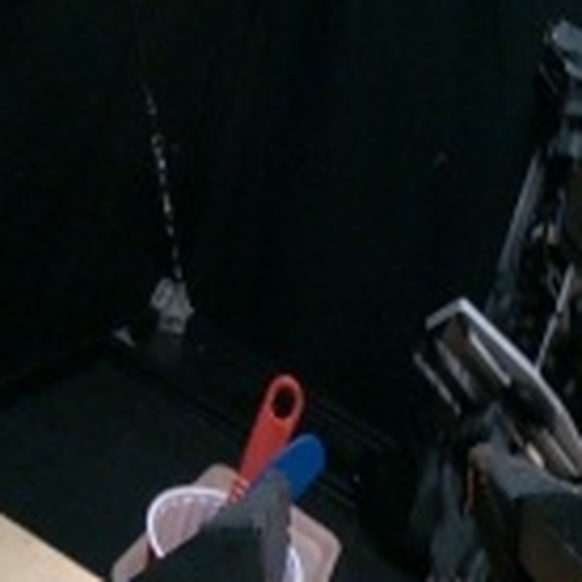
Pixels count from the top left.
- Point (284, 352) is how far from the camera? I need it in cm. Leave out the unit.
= 98.9
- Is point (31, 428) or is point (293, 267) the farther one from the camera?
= point (293, 267)
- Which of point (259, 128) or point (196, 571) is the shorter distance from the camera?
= point (196, 571)
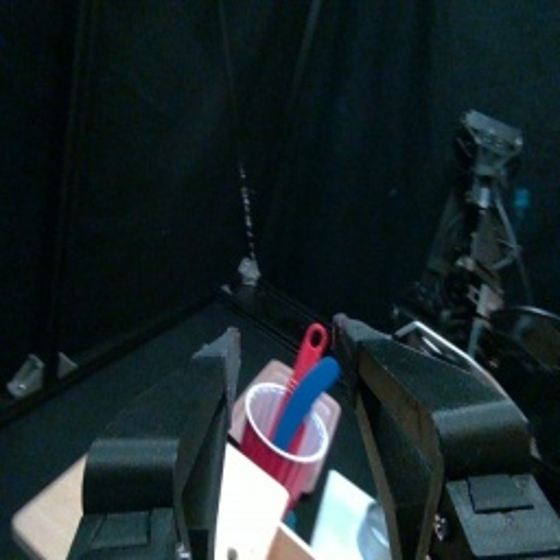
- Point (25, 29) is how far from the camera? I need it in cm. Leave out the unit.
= 33.2
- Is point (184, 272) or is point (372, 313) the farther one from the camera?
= point (372, 313)
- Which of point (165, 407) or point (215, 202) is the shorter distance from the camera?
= point (165, 407)
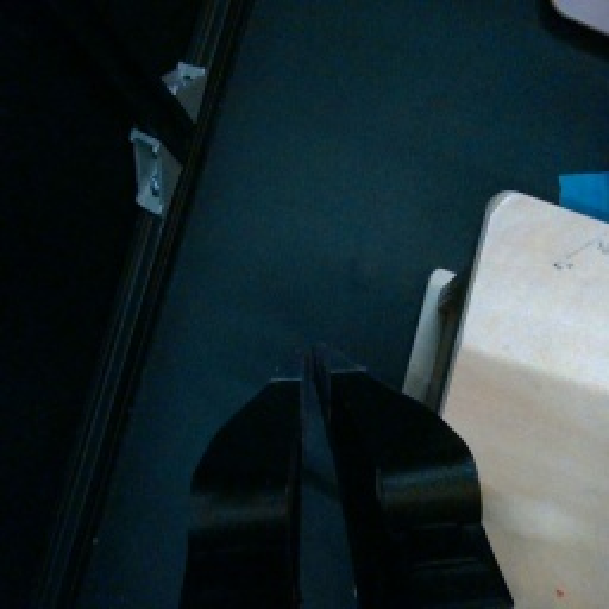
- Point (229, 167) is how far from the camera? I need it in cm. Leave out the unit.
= 25.5
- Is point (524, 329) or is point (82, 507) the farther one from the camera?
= point (82, 507)
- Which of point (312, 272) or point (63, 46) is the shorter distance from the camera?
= point (63, 46)
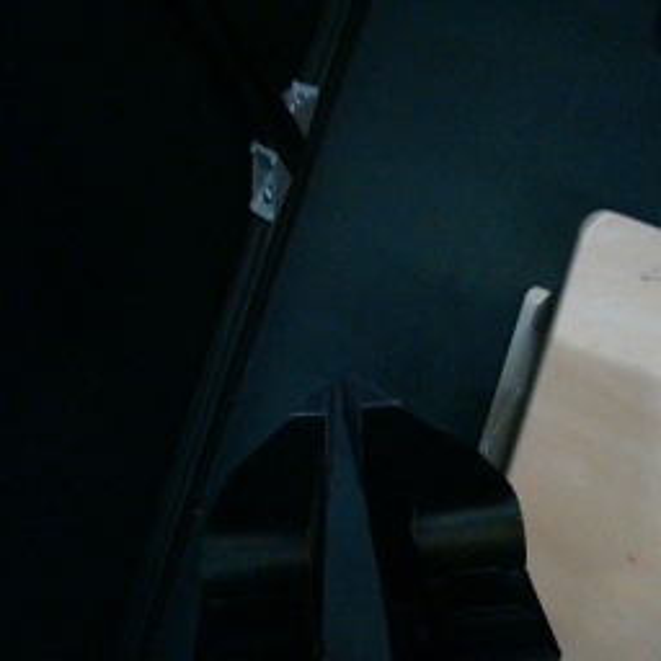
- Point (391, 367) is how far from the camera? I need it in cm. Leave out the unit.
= 27.3
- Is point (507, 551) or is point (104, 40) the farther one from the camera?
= point (104, 40)
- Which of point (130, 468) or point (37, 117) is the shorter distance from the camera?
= point (37, 117)
